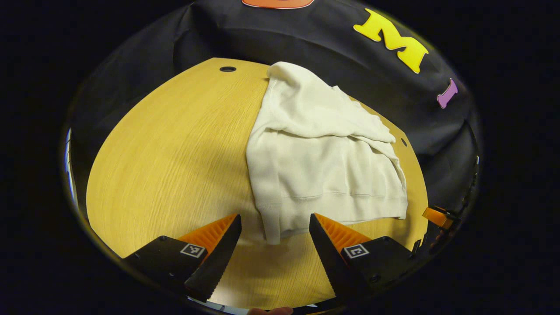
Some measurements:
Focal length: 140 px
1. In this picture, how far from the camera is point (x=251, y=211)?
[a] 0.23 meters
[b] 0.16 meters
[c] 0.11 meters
b
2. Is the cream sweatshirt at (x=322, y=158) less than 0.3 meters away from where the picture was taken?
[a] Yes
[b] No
a
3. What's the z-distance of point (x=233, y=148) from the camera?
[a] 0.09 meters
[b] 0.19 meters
b
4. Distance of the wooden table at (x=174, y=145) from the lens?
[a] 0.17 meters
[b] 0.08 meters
a
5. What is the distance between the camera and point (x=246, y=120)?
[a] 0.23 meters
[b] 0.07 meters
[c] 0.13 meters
a
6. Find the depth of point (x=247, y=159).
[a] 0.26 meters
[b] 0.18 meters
b
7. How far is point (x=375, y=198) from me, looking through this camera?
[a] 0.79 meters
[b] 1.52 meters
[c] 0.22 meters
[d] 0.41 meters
c
